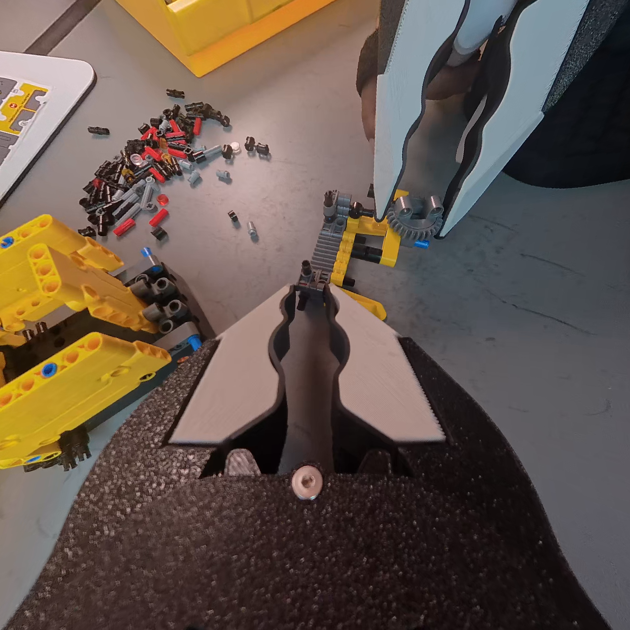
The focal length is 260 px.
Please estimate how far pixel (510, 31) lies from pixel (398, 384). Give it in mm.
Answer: 154mm
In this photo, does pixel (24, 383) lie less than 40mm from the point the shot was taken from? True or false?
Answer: false
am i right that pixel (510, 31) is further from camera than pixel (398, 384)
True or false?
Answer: true
